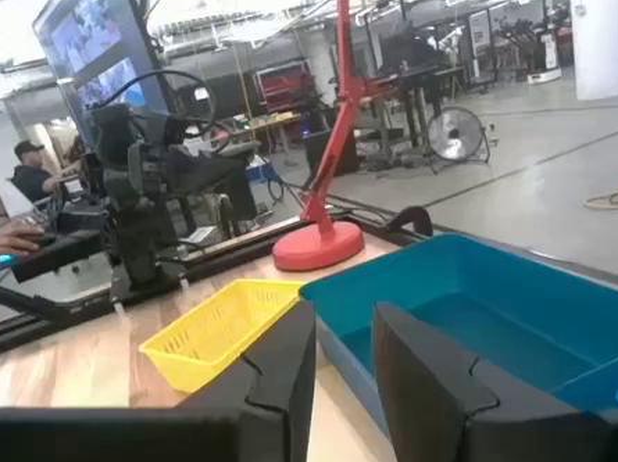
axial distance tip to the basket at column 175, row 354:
26.7 cm
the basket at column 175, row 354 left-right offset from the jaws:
Left by 13.1 cm
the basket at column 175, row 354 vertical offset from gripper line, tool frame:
Down by 19.7 cm
